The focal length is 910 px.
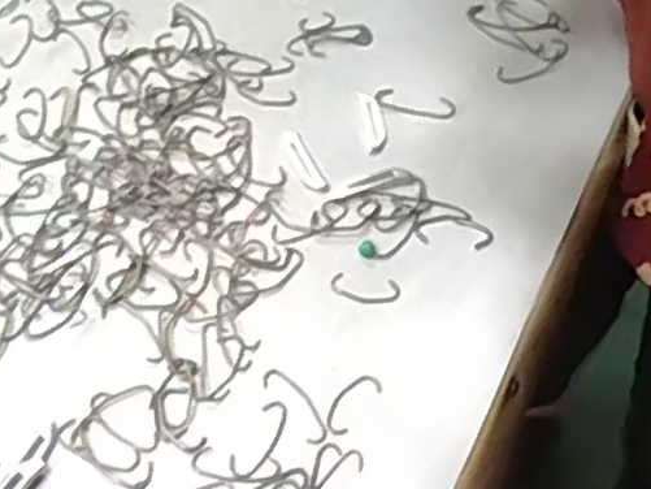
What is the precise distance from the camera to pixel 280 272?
437 millimetres

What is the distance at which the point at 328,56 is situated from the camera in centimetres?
51.6

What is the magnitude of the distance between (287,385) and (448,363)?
0.240ft

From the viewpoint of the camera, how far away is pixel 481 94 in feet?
1.652

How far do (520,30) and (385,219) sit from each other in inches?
6.58

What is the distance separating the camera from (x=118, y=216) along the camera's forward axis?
0.449 meters

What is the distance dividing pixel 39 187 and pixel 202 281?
0.100 meters

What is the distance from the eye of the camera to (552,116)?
0.494m

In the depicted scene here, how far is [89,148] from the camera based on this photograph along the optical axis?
1.544 feet

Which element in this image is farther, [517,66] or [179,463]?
[517,66]

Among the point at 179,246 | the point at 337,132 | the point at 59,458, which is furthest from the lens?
the point at 337,132

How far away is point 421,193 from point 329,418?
13.1 centimetres

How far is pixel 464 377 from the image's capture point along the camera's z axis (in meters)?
0.405

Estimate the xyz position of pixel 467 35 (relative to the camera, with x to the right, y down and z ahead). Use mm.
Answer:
(82, -121, 531)

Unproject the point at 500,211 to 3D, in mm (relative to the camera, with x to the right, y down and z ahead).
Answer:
(88, -17, 456)

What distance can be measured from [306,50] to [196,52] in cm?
6.2

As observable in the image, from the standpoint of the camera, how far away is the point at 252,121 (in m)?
0.486

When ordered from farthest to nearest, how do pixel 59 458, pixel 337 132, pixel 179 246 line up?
pixel 337 132 > pixel 179 246 > pixel 59 458

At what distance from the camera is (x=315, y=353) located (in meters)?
0.415

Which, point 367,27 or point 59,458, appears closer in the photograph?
point 59,458

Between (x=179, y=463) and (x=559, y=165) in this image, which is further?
(x=559, y=165)

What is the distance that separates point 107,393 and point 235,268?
0.084 meters

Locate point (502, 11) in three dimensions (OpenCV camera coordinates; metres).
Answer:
(0.105, -0.138, 0.540)
